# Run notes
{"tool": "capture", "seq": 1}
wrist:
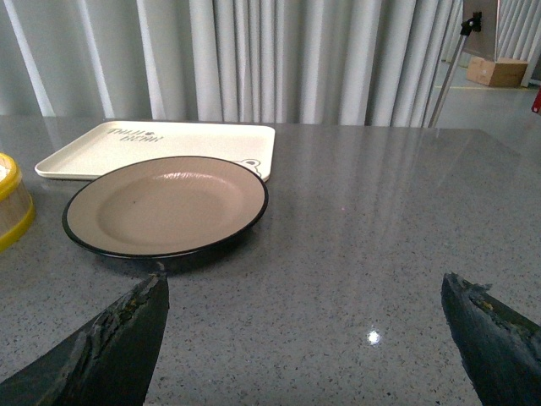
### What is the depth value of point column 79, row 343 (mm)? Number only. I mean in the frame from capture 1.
68

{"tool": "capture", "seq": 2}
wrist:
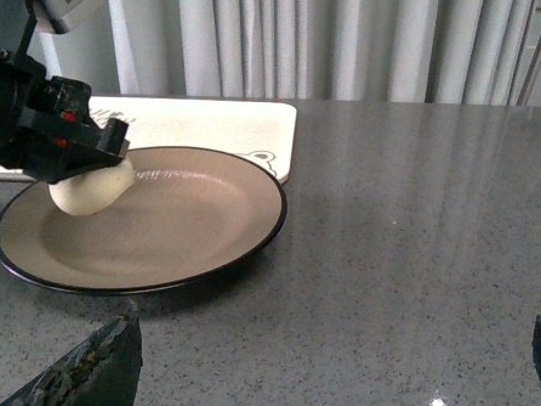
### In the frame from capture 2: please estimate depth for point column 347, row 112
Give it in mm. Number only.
754

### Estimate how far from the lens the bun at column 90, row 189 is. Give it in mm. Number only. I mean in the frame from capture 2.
357

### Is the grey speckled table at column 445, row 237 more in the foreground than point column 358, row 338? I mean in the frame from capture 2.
no

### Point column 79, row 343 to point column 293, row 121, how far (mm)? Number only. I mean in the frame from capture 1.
806

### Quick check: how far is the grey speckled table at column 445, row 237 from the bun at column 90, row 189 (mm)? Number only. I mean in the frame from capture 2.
306

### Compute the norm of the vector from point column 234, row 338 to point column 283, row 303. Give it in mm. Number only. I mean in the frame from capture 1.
58

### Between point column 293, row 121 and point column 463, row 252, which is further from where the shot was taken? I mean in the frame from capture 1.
point column 293, row 121

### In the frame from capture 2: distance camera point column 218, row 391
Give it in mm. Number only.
287

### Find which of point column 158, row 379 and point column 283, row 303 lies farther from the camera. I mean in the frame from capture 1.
point column 283, row 303

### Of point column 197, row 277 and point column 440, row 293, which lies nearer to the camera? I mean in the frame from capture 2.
point column 197, row 277

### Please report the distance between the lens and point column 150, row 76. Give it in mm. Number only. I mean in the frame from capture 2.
814

